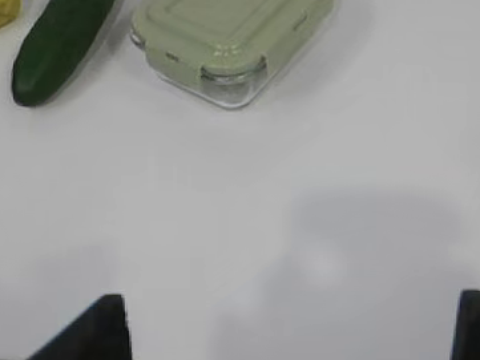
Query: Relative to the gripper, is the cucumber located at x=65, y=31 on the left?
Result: Yes.
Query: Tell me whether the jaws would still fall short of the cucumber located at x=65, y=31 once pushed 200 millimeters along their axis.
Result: Yes.
